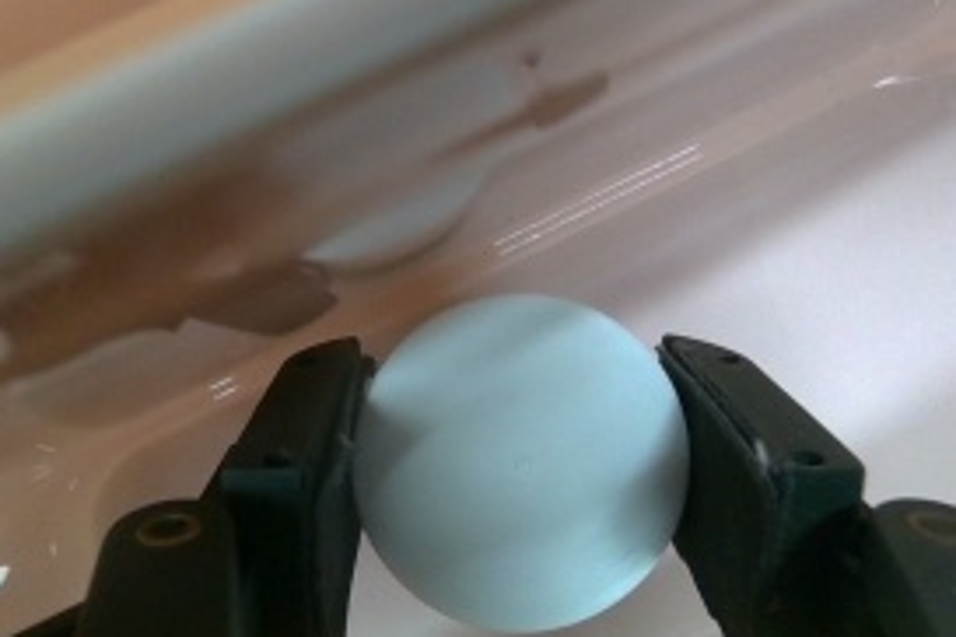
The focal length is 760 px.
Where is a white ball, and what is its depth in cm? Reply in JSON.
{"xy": [523, 446], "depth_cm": 8.7}
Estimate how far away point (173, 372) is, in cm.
14.0
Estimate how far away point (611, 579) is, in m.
0.09
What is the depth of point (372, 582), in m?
0.14
